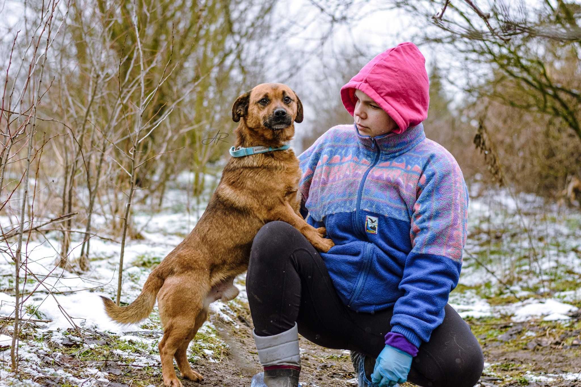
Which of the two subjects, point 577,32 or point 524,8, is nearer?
point 577,32

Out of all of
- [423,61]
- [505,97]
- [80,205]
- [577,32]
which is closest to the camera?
[577,32]

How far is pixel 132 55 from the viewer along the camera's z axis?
8047mm

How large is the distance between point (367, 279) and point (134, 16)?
2369mm

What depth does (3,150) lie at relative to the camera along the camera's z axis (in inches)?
90.9

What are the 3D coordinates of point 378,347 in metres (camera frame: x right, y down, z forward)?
(0.46, 0.80, 2.49)

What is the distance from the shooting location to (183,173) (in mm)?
14742

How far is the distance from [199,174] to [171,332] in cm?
806

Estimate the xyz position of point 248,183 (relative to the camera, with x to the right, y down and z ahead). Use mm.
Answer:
(-266, -65, 3064)

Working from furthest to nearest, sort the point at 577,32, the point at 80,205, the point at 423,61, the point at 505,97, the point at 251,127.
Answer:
the point at 505,97 → the point at 80,205 → the point at 251,127 → the point at 423,61 → the point at 577,32

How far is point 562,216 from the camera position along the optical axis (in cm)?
952

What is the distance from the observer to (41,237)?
5648mm

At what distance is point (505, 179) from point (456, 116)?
10314 mm

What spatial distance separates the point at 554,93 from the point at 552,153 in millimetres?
2746

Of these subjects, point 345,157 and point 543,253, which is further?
point 543,253

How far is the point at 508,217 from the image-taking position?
8.62 metres

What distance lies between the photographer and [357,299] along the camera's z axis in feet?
8.22

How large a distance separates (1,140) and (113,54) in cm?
255

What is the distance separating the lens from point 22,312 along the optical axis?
310cm

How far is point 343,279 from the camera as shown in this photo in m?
2.54

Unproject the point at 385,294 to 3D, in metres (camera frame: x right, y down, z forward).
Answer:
(0.49, 0.53, 2.51)

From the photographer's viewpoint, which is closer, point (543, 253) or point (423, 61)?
point (423, 61)

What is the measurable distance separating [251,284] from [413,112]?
4.01ft
